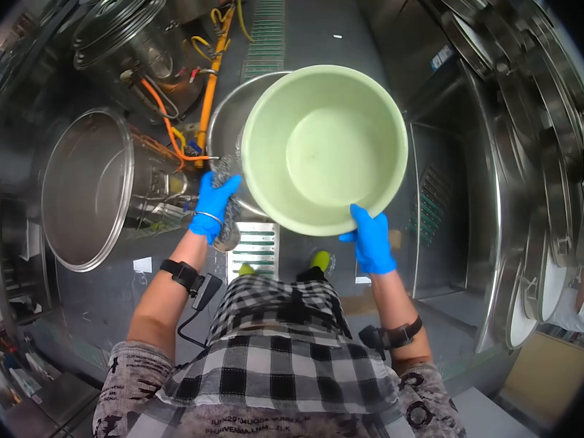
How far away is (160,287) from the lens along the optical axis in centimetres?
28.9

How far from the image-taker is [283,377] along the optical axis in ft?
0.60

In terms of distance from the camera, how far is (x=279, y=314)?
1.345 feet

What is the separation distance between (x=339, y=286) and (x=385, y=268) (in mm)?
988

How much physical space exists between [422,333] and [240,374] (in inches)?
11.78

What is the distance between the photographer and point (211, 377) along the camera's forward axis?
0.16m

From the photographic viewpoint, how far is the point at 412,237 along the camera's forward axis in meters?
1.31

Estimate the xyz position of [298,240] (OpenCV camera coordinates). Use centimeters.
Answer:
(4.0, 12.1, 129.0)

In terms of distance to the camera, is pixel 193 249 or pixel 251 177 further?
pixel 251 177

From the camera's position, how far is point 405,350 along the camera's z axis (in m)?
0.28

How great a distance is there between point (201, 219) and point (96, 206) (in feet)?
2.79

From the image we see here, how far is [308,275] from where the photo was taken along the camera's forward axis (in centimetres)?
112.4

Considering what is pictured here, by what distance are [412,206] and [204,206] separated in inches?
52.12

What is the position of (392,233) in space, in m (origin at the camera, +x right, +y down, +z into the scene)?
(0.623, 0.090, 1.297)

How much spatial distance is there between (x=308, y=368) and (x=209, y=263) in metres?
1.12

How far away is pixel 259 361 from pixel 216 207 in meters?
0.28

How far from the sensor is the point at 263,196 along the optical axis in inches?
17.84

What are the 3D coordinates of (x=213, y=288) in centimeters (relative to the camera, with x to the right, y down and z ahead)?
(-13.5, 12.0, 35.9)

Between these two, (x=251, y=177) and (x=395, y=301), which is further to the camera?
(x=251, y=177)

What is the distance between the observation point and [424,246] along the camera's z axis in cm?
133.4
